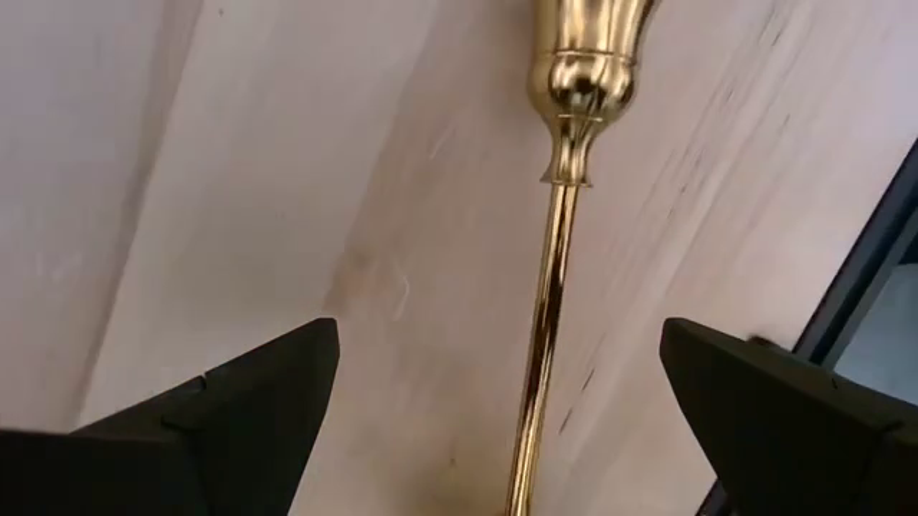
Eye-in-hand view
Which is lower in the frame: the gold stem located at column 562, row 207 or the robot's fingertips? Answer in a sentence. In the frame, the robot's fingertips appear lower than the gold stem located at column 562, row 207.
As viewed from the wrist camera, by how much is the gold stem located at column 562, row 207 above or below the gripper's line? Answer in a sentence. From the hand camera's perspective, the gold stem located at column 562, row 207 is offset from the gripper centerline by 2.9 cm up.
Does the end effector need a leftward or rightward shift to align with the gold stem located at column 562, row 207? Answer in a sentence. For alignment with the gold stem located at column 562, row 207, the direction of travel is right.
